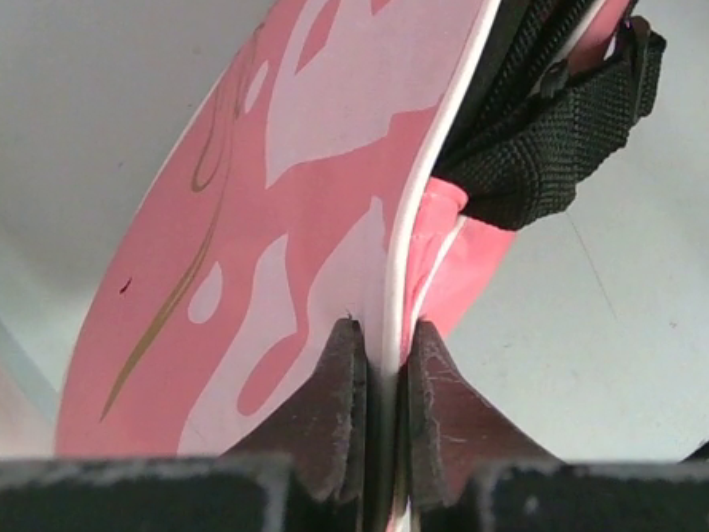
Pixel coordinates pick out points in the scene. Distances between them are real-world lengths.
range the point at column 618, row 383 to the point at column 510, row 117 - 0.28 m
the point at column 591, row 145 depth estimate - 0.14 m
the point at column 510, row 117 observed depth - 0.13 m
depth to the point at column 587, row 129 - 0.14 m
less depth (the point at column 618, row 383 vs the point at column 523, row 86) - the point at column 523, row 86
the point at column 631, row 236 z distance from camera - 0.37 m
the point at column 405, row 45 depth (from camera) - 0.13 m
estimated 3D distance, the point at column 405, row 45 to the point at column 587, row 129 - 0.04 m
